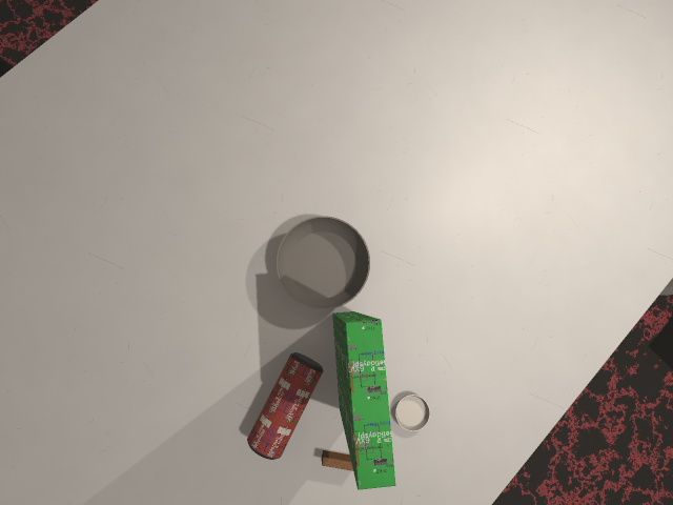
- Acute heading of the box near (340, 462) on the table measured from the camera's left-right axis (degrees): 11°
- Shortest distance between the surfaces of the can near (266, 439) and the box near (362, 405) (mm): 20 mm
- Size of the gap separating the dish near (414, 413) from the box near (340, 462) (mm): 77 mm
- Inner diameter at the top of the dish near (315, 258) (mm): 131 mm
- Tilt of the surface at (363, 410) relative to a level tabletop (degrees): 0°
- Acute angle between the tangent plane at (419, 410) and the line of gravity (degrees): 89°
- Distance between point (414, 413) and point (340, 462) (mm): 128 mm
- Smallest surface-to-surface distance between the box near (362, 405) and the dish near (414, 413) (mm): 49 mm
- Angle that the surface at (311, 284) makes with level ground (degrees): 0°
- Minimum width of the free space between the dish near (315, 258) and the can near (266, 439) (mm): 68 mm
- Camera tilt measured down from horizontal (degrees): 82°
